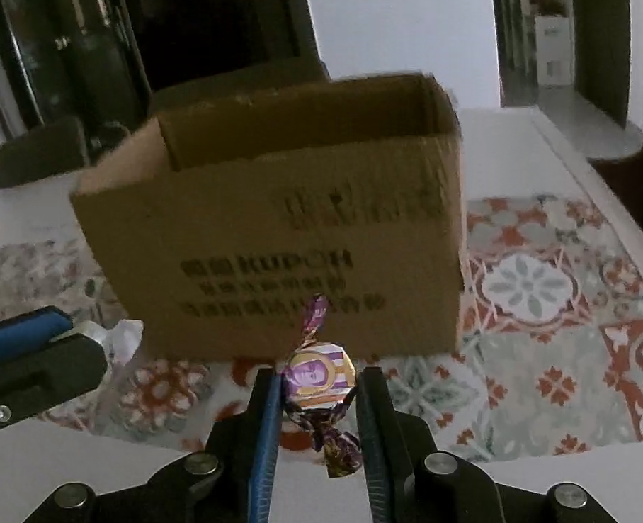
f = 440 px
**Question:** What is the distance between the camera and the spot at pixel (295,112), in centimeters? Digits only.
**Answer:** 33.5

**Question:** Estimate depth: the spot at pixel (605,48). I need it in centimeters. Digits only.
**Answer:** 224.6

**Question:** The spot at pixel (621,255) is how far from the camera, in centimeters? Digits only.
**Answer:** 31.7

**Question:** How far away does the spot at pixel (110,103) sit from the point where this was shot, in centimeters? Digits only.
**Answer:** 165.8

